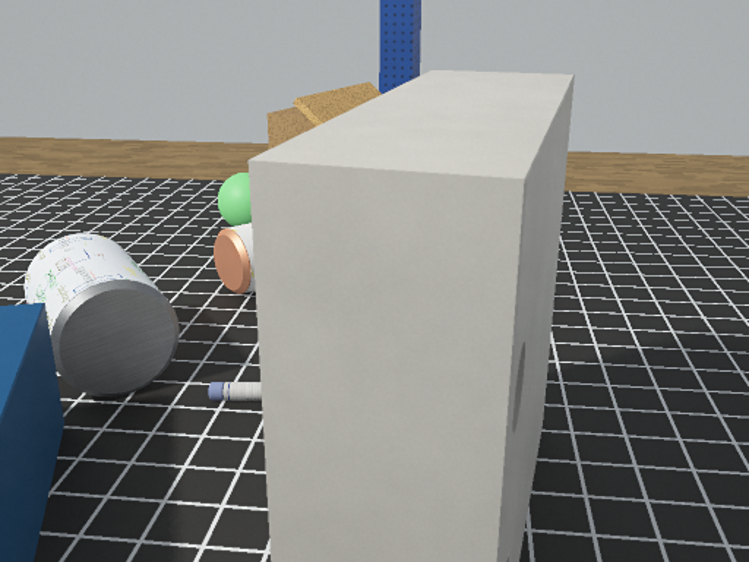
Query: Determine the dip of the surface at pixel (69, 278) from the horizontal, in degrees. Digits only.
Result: 28
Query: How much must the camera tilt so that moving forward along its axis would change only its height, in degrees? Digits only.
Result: 69
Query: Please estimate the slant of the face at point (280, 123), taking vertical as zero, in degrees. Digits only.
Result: 1
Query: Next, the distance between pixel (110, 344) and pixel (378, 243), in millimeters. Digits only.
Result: 306
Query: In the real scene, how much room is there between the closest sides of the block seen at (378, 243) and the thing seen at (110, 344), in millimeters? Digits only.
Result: 151
